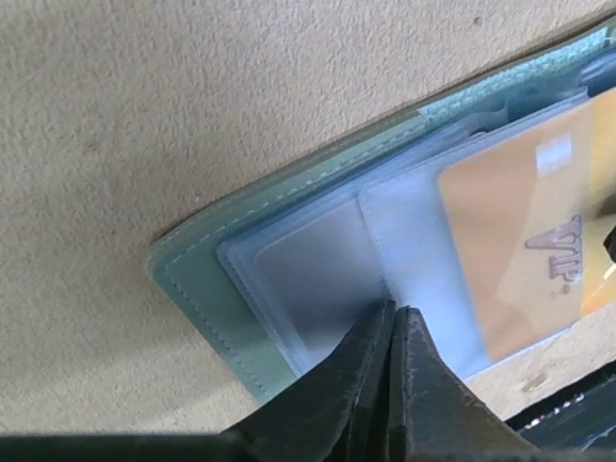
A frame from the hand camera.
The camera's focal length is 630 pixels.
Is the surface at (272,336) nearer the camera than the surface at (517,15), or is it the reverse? surface at (517,15)
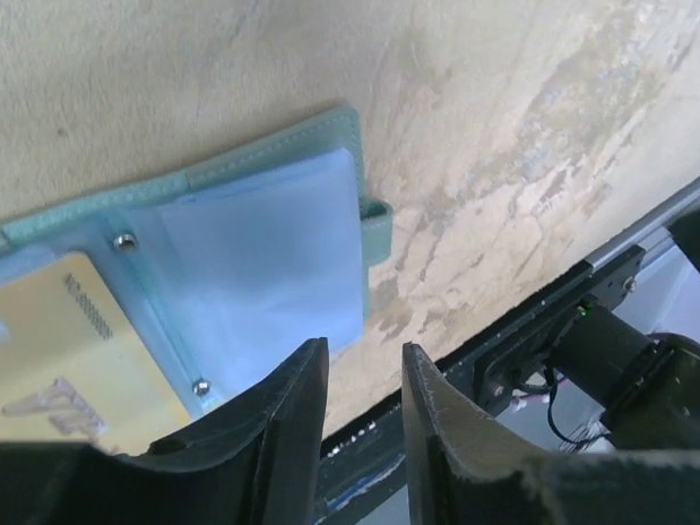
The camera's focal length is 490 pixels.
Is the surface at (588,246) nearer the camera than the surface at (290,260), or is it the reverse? surface at (290,260)
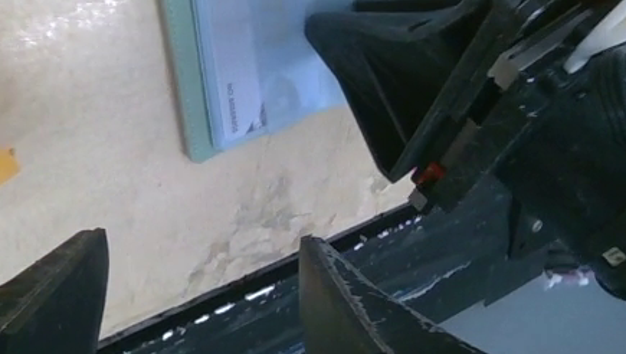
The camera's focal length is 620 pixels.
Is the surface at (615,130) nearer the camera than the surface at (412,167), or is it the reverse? surface at (615,130)
